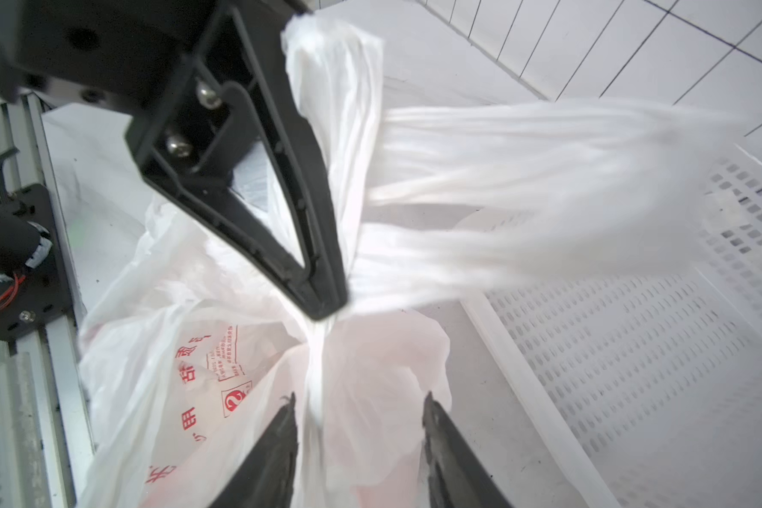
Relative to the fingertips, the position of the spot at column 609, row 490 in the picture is lower.
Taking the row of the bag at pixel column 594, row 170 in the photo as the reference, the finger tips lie below it.
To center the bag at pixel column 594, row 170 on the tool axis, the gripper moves 6.2 cm to the right and 7.3 cm up.
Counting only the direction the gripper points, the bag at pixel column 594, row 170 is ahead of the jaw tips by 1.5 cm.
